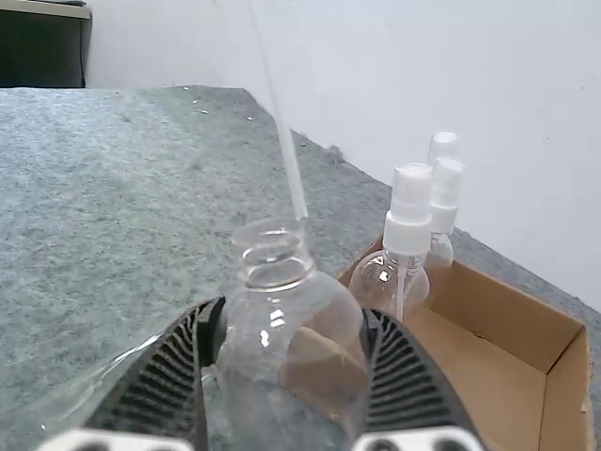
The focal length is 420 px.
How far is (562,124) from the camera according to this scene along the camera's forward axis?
400mm

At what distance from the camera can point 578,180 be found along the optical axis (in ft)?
1.316

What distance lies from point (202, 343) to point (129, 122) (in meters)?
0.455

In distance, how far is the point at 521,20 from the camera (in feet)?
1.328

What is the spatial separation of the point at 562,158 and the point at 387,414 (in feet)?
1.333

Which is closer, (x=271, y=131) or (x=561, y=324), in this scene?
(x=561, y=324)

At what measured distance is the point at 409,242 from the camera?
0.705ft

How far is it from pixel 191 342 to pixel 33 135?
41.0 centimetres

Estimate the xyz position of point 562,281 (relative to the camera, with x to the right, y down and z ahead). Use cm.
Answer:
(25.4, 5.5, 42.8)

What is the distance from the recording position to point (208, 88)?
660 mm

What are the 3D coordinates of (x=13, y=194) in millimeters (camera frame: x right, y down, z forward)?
(-236, -26, 339)

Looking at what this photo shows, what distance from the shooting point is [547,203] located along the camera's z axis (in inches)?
16.70

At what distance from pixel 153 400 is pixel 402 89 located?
1.565 feet

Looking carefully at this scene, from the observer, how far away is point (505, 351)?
1.059ft

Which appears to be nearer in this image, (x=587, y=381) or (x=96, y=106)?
(x=587, y=381)

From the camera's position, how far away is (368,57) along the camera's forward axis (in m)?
0.514

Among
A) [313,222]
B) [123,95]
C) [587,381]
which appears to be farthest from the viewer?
[123,95]

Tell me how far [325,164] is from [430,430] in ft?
1.550

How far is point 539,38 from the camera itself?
0.398 meters

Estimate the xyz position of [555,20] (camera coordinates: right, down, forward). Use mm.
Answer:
(224, -188, 386)

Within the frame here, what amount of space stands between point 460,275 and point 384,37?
31.0cm

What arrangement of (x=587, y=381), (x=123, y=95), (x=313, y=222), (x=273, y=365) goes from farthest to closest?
1. (x=123, y=95)
2. (x=313, y=222)
3. (x=587, y=381)
4. (x=273, y=365)

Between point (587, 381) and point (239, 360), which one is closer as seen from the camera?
point (239, 360)
